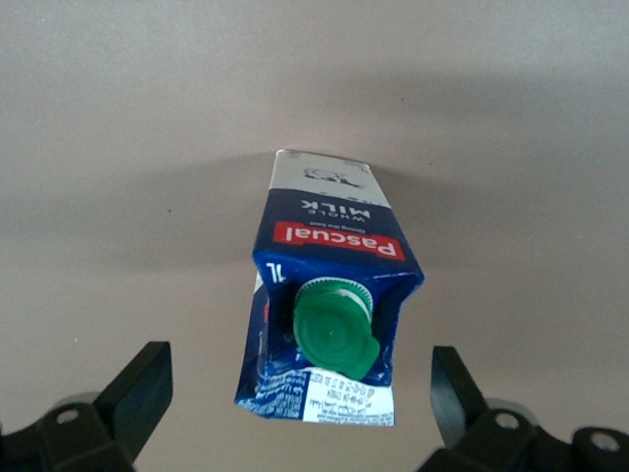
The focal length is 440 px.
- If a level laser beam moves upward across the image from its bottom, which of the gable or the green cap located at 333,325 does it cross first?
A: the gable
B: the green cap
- A
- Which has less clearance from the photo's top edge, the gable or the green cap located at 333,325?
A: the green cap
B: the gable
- A
